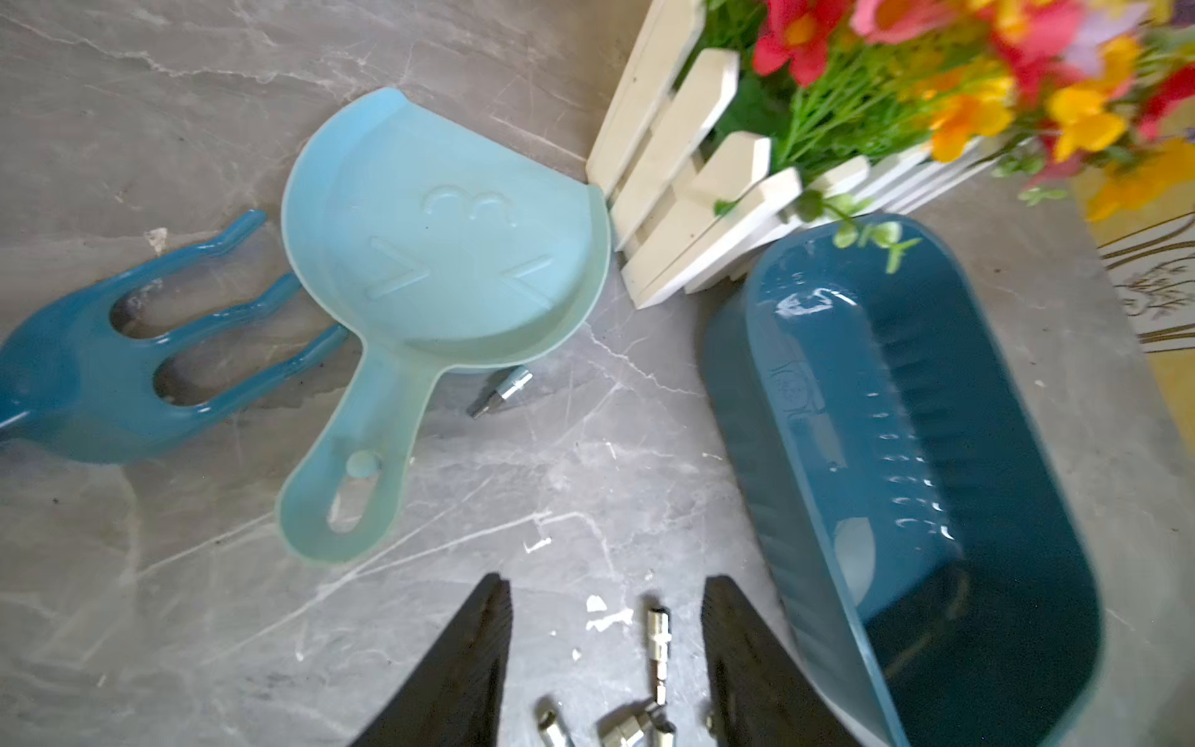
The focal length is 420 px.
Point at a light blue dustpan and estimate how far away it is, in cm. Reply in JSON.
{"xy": [450, 244], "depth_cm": 21.7}
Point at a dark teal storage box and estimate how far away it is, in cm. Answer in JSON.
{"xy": [918, 540], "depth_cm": 27.1}
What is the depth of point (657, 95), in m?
0.18
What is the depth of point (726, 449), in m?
0.24
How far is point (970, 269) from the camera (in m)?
0.36
